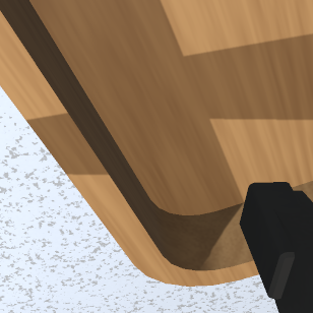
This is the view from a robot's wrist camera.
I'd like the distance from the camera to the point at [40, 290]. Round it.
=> Roughly 17 cm.
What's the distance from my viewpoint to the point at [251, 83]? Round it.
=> Roughly 12 cm from the viewpoint.
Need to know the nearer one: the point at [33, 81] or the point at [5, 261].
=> That would be the point at [33, 81].
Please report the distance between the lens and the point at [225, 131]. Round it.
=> Close to 13 cm.
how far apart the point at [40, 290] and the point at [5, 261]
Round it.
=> Straight line: 2 cm.
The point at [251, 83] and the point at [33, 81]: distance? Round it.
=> Straight line: 5 cm.
